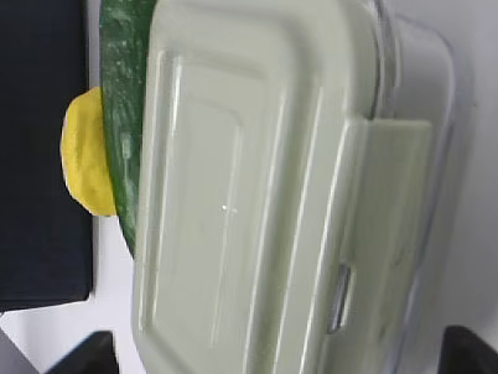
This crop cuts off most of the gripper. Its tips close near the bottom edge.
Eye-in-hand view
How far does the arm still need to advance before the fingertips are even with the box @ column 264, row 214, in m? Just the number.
0.04
